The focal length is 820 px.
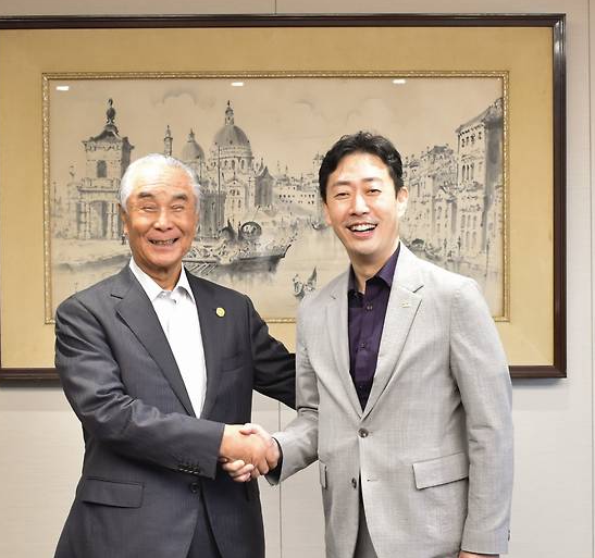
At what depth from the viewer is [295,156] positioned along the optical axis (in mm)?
2799

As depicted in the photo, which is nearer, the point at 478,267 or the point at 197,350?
the point at 197,350

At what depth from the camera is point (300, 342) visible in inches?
81.6

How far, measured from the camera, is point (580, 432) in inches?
111

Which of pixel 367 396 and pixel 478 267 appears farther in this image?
pixel 478 267

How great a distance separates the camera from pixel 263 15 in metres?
2.74

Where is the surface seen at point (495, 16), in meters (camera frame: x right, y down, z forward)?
(0.66, -0.88, 2.76)

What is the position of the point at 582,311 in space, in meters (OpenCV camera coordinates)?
(0.98, 0.11, 2.82)

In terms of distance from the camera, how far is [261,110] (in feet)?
9.13

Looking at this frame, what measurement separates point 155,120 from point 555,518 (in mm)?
1937

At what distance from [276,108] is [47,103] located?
775 millimetres

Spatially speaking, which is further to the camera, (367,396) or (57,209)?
(57,209)

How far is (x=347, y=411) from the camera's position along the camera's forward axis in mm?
1854

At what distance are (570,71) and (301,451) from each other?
5.43 ft

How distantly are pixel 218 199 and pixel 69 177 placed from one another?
0.51m

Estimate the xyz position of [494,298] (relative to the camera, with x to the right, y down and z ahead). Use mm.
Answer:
(671, 67, 2797)

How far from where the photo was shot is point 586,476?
2823 mm

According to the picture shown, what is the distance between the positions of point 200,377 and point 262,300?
825 mm

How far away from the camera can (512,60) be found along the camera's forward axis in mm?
2788

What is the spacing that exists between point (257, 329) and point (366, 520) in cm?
60

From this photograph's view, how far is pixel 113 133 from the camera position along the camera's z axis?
277 cm
